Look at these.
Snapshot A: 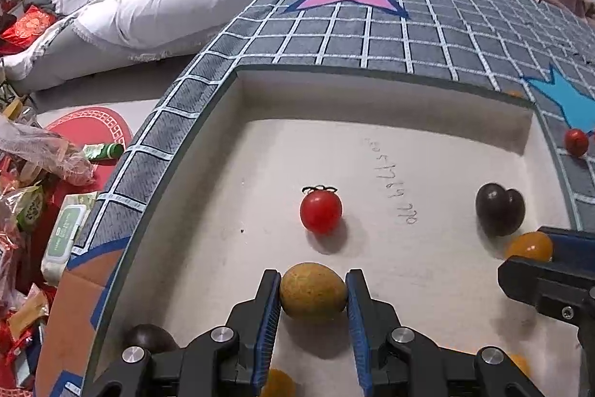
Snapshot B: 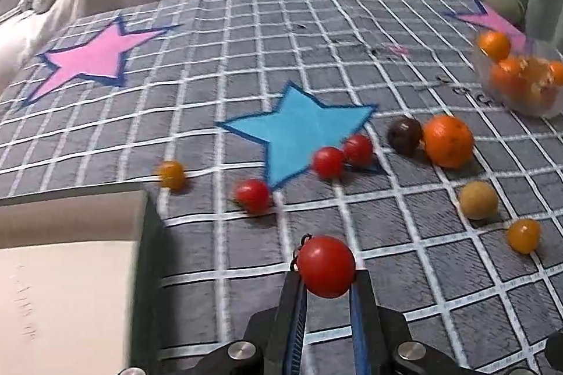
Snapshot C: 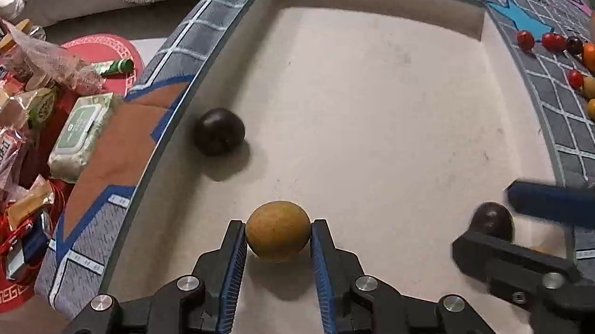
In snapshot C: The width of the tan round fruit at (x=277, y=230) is 26 millimetres.
